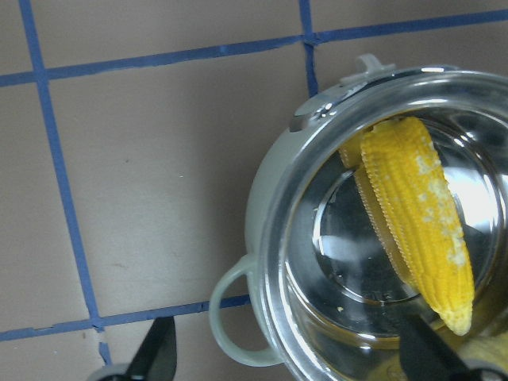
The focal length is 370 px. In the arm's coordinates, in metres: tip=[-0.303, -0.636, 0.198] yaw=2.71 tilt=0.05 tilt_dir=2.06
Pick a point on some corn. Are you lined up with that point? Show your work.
Corn: at (401, 162)
Going straight down, the gripper lands at: (271, 265)
Gap right in the picture ≈ 0.101 m
Gap up in the picture ≈ 0.062 m
Picture right, in the arm's axes = (cos(yaw), sin(yaw)) = (cos(2.71), sin(2.71)) = (-0.908, 0.418)
Picture up, in the arm's axes = (-sin(yaw), cos(yaw)) = (-0.418, -0.908)
Move = gap right × picture right + gap up × picture up = 0.101 × (-0.908, 0.418) + 0.062 × (-0.418, -0.908) = (-0.118, -0.014) m
Target = tip + move = (-0.303, -0.636) + (-0.118, -0.014) = (-0.421, -0.650) m
Length of the move = √((-0.118)² + (-0.014)²) = 0.119 m
Lined up (within 0.02 m)? 0.119 ≥ 0.02, so no
